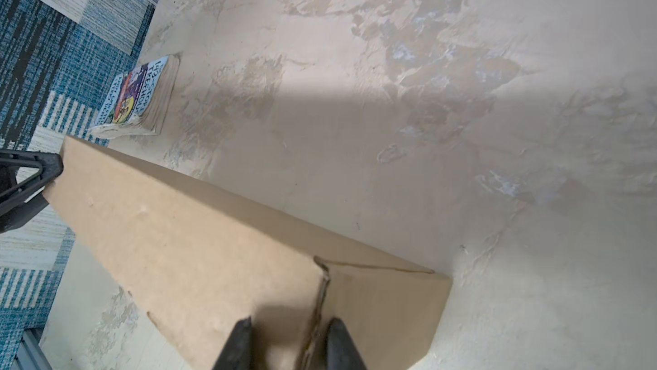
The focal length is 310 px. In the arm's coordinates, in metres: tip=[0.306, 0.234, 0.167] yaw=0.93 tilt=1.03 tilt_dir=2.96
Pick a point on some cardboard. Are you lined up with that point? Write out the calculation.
Cardboard: pixel (213, 259)
Going straight down, the gripper lands at: (285, 341)
Error right in the picture ~ -0.030 m
Error up in the picture ~ 0.025 m
Picture right, in the arm's axes = (cos(yaw), sin(yaw)) = (cos(0.93), sin(0.93)) = (0.598, 0.802)
Picture up, in the arm's axes = (-sin(yaw), cos(yaw)) = (-0.802, 0.598)
Move = error right * picture right + error up * picture up = -0.030 * (0.598, 0.802) + 0.025 * (-0.802, 0.598) = (-0.038, -0.009) m
Goal = tip + move = (0.306, 0.234) + (-0.038, -0.009) = (0.268, 0.225) m
Distance to move = sqrt((-0.038)**2 + (-0.009)**2) = 0.039 m
Lined up (within 0.02 m)? 0.039 >= 0.02, so no
